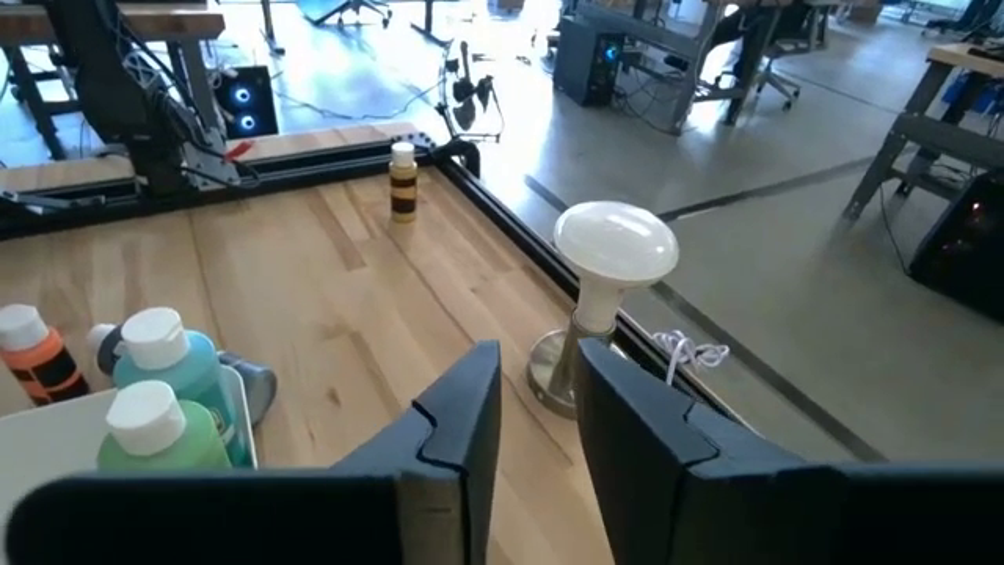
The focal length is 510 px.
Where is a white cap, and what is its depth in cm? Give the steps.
Location: (145, 418)
Edge pixels: (130, 387), (160, 451)
Size in the image = √((160 − 130)² + (451 − 387)²) = 71 px
Actual size ≈ 3.2 cm
Depth = focal length × actual size ÷ size in the image = 510 × 3.2 ÷ 71 = 23.0 cm
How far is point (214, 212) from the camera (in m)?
0.646
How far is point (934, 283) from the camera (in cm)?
217.8
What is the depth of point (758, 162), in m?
3.075
